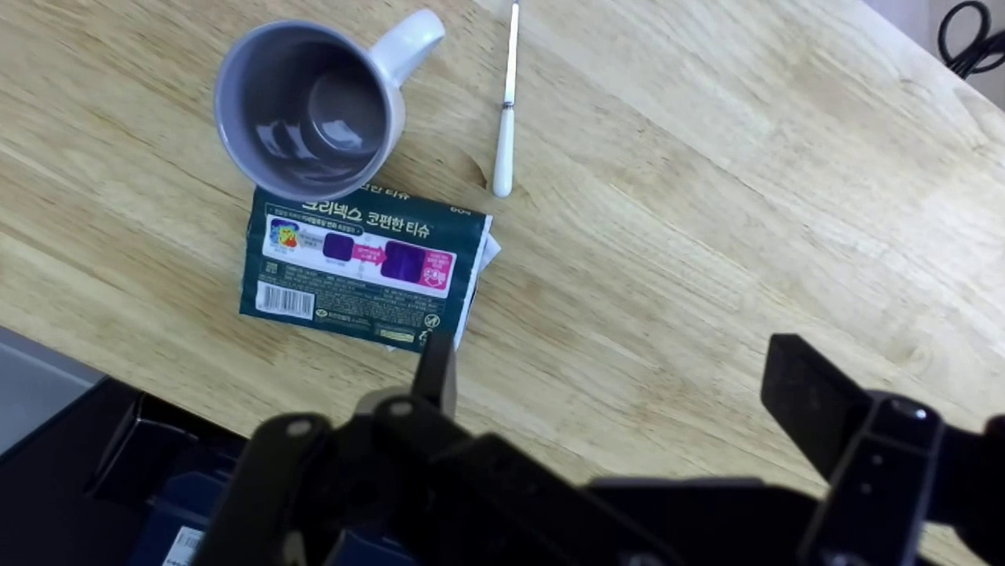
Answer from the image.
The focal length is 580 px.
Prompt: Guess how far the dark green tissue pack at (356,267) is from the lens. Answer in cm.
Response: 39.9 centimeters

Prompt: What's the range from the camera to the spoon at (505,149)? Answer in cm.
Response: 40.5 centimeters

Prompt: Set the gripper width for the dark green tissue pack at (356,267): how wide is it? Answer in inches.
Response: 4.4 inches

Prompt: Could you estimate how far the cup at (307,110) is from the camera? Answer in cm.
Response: 38.5 centimeters

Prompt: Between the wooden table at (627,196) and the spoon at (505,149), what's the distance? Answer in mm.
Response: 97 millimeters

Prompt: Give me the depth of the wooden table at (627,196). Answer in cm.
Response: 42.5 centimeters

